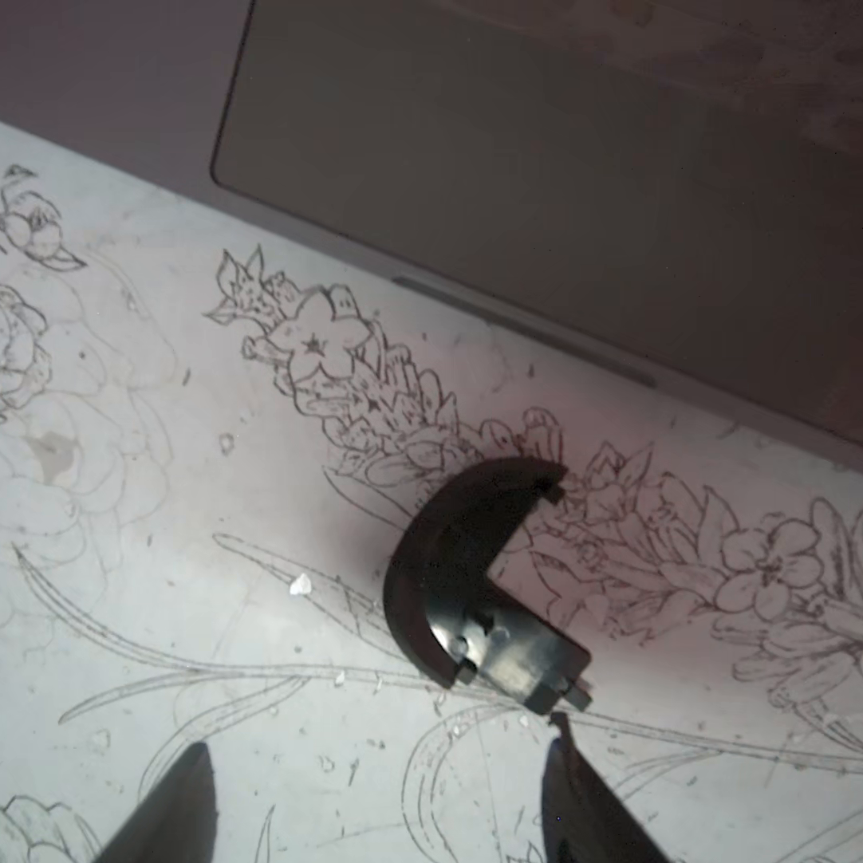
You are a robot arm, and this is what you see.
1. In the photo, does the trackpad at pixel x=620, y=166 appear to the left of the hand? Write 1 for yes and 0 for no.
0
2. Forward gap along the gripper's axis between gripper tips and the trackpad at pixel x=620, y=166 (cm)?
4.8cm
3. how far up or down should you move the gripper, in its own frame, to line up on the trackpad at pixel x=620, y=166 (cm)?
up: 9.0cm
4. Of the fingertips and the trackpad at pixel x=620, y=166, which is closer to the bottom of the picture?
the fingertips
